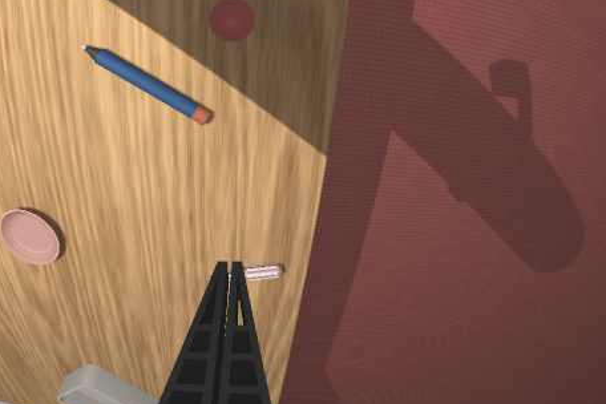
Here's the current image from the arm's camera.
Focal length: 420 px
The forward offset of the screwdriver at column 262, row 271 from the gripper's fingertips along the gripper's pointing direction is 27 cm.
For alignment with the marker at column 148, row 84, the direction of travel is left.
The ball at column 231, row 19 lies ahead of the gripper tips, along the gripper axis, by 25 cm.
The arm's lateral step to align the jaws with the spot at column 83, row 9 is 16 cm left.
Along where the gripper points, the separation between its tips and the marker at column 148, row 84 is 27 cm.
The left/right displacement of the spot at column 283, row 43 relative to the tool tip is 3 cm right.
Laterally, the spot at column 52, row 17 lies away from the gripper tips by 19 cm left.
